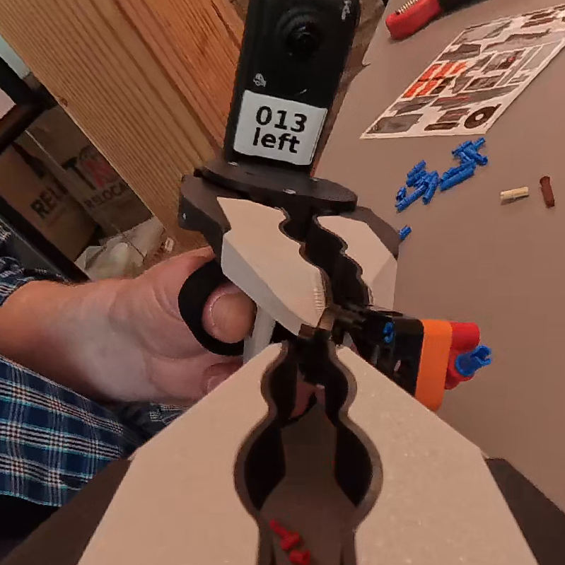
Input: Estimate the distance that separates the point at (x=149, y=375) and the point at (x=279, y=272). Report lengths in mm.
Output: 164
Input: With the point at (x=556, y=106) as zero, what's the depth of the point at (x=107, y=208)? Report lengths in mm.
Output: 2772
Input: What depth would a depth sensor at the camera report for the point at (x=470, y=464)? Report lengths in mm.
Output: 88
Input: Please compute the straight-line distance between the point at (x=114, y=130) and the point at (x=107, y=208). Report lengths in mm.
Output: 2548
